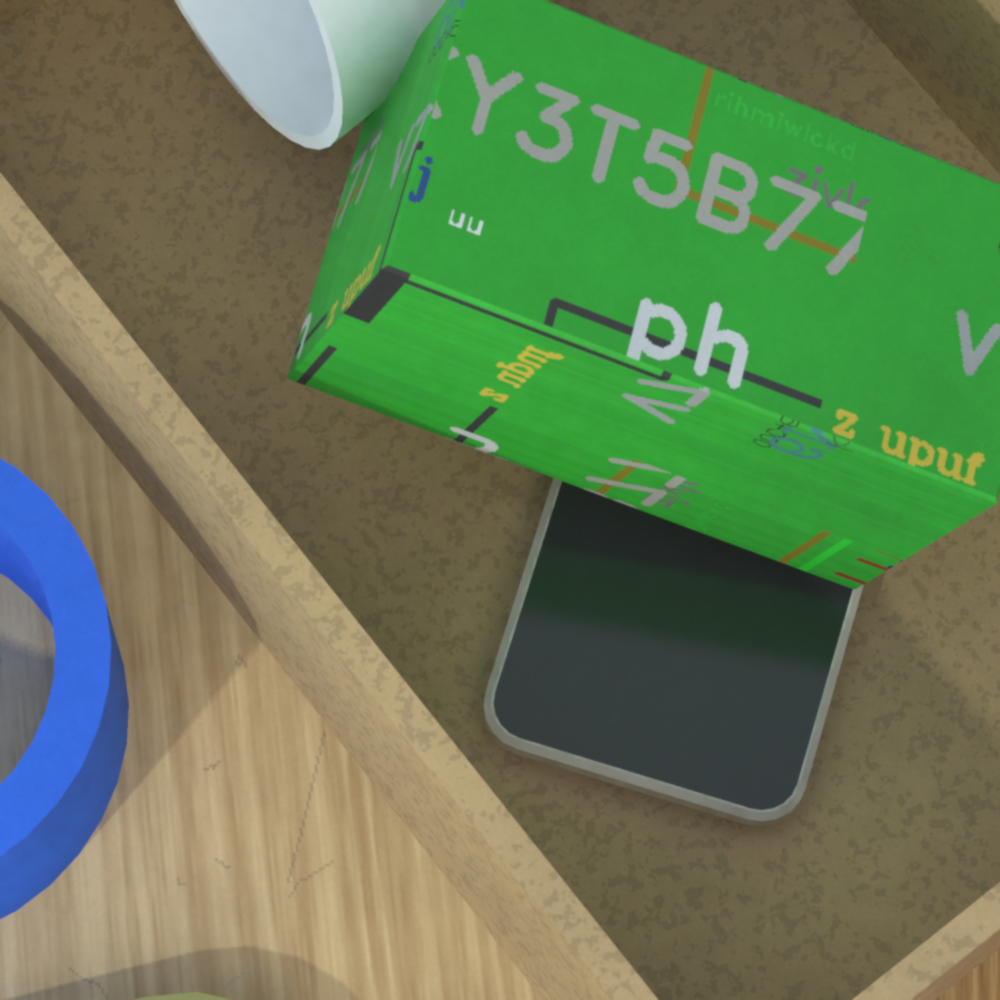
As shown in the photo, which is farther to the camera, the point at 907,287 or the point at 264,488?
the point at 264,488

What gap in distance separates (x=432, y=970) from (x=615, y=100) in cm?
18.4

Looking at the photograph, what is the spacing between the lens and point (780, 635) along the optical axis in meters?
0.725

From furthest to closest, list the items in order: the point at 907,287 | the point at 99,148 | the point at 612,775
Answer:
the point at 99,148 > the point at 612,775 > the point at 907,287

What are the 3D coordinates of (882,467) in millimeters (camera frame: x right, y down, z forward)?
(73, -6, 662)

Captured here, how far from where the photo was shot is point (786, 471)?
0.675 metres

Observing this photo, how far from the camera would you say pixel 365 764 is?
0.715m

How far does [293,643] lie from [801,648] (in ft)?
0.356

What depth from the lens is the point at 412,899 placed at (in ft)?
2.351

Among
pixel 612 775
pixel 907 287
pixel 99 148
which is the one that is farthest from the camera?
pixel 99 148

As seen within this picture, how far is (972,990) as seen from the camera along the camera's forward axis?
2.348ft

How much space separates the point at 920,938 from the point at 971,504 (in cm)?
10.1

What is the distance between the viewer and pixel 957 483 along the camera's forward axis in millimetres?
661

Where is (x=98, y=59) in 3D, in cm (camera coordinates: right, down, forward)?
(-8.9, -9.8, 76.9)

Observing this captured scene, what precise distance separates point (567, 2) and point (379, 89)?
3.88 inches

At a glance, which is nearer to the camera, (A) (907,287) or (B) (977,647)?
(A) (907,287)

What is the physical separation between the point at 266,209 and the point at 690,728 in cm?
14.9

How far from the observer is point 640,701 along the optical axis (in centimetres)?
71.9

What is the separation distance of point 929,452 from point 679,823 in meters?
0.106

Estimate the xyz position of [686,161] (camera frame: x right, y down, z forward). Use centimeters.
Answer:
(3.6, -6.5, 66.2)

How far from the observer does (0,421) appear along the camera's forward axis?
0.746 meters

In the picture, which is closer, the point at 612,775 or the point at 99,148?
the point at 612,775

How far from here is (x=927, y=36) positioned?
75.3 cm
